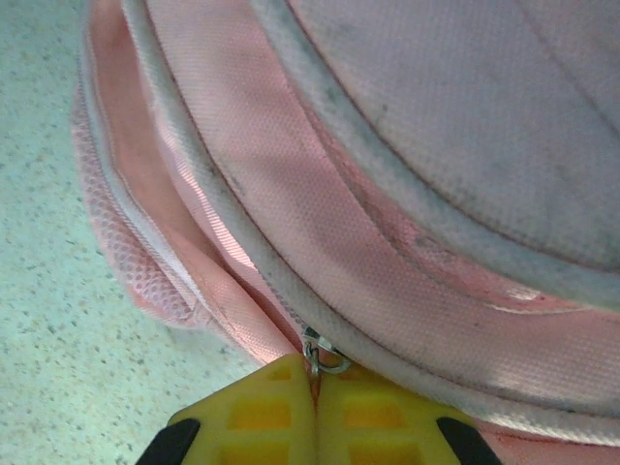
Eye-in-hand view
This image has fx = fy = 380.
Please tell me the depth of the surface at (478, 201) as seen from the camera. Reply in plain English.
Answer:
The depth at the surface at (478, 201) is 6.1 cm.
Now determine: the table near (58, 320) or the surface at (353, 270), which is farther from the camera? Reply in plain English.
Answer:
Of the table near (58, 320) and the surface at (353, 270), the more distant from the viewpoint is the table near (58, 320).
How much deeper does the surface at (29, 272) sit in the image than the surface at (442, 278)? Reply in plain English.
Answer:
Subtracting the depth of the surface at (442, 278) from that of the surface at (29, 272) gives 16.7 cm.
The surface at (459, 382) or the surface at (111, 348), which one's closer? Reply in plain English.
Answer:
Depth-wise, of the surface at (111, 348) and the surface at (459, 382), the nearer is the surface at (459, 382).
